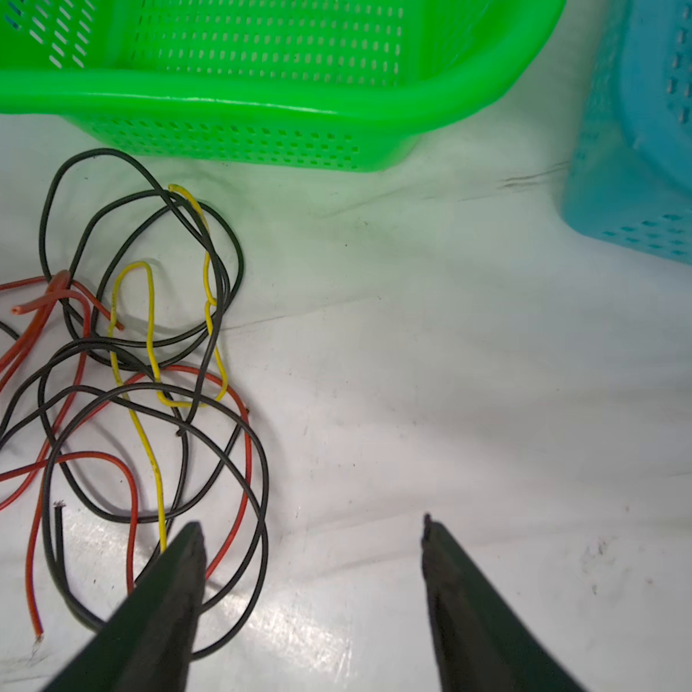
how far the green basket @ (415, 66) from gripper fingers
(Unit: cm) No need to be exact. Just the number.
24
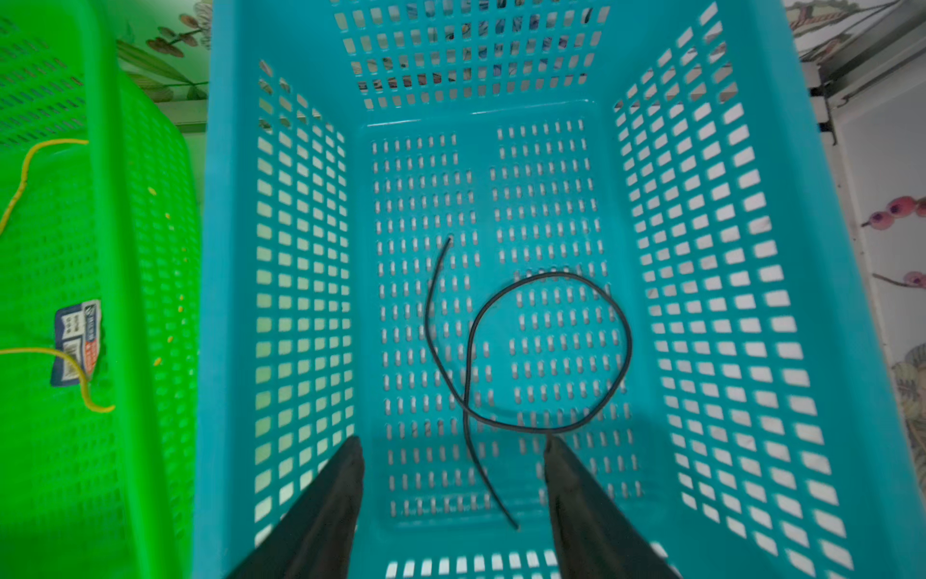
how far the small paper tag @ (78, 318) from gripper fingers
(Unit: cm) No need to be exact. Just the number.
31
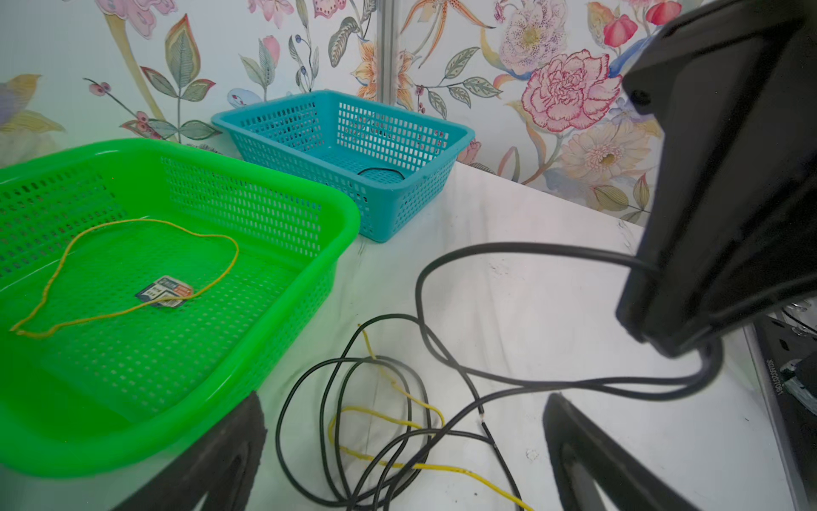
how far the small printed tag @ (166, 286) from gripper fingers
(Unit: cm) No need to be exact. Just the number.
34
